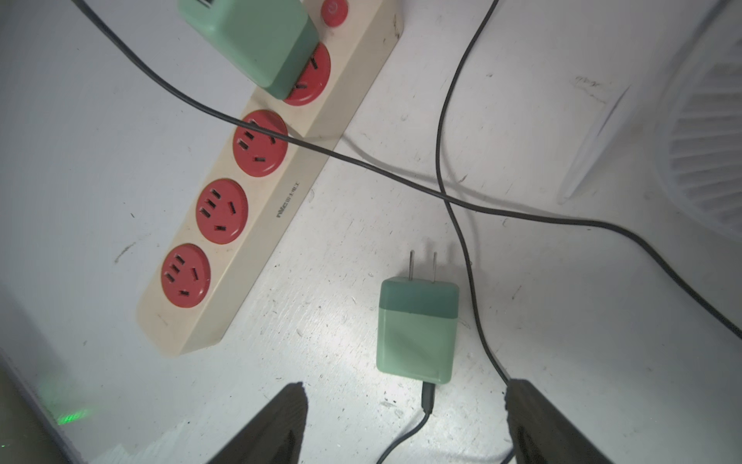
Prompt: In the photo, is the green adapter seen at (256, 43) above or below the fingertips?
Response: above

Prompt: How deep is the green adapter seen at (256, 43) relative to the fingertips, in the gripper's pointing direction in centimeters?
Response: 7.6 cm

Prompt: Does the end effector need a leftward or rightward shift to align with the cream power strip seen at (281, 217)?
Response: left

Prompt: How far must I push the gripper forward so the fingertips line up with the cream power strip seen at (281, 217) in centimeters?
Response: 9.3 cm

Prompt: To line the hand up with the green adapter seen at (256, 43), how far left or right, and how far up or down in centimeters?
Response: 6.0 cm to the left, 11.0 cm up

